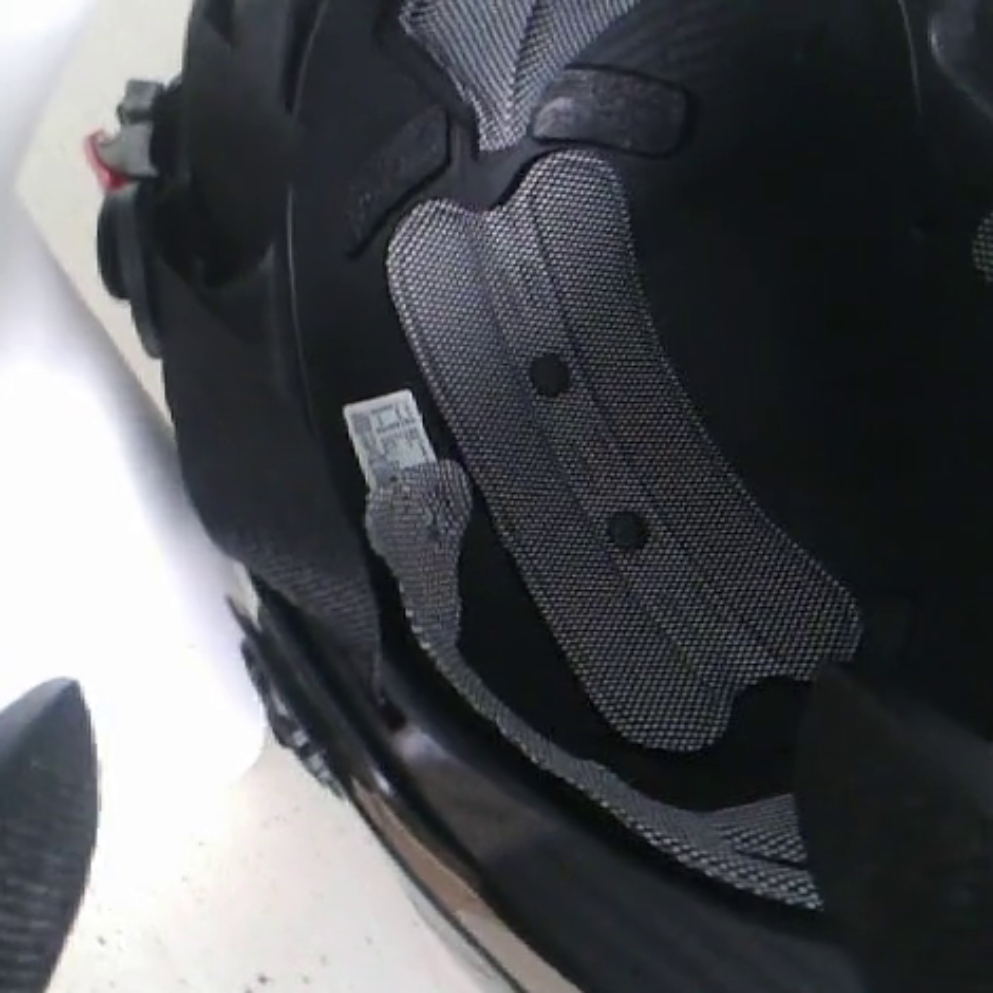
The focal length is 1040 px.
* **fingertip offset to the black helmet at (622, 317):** right 5.3 cm, then up 0.5 cm, then forward 19.9 cm
